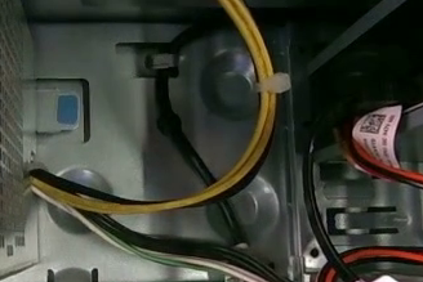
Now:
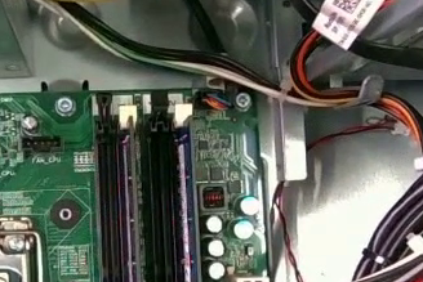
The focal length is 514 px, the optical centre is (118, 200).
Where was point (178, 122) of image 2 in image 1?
out of view
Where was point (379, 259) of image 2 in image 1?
out of view
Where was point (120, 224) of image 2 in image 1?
out of view
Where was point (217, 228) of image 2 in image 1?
out of view
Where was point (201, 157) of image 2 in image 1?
out of view
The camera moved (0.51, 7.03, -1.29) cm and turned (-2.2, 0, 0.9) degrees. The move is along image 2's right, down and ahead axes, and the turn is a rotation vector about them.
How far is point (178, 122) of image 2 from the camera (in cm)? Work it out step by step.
Same point in image 1: out of view, so can't triangulate
Depth ≈ 18.9 cm
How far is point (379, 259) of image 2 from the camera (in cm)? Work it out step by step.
Same point in image 1: out of view, so can't triangulate
Depth ≈ 16.4 cm
